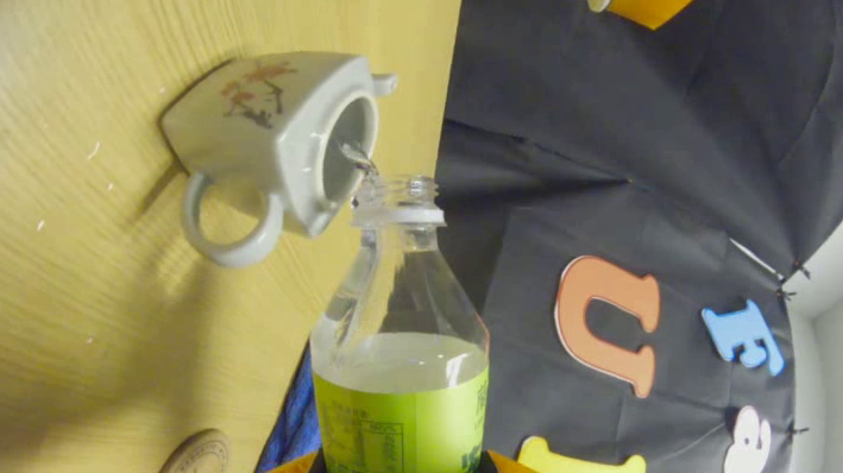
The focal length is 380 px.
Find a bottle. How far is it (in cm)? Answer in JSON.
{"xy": [400, 334], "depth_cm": 10.7}
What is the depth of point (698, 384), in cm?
71.4
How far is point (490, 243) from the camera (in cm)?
77.7
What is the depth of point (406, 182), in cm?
11.4
